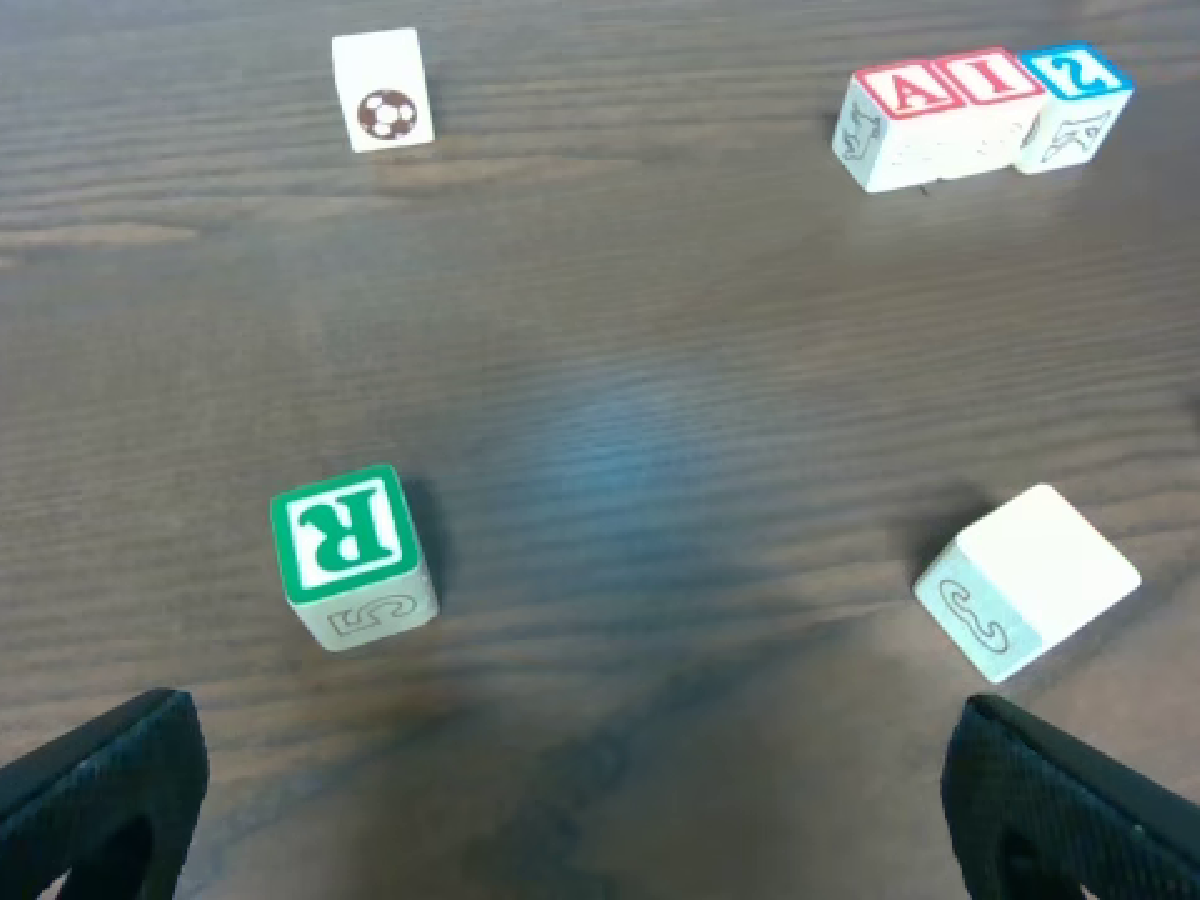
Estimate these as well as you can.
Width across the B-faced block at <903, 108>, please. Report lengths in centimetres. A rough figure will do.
around 4 cm

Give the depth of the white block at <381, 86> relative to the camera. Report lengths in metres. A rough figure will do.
around 0.28 m

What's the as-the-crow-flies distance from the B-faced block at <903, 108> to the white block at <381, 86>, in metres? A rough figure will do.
around 0.18 m

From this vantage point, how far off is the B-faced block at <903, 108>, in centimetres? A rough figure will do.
around 27 cm

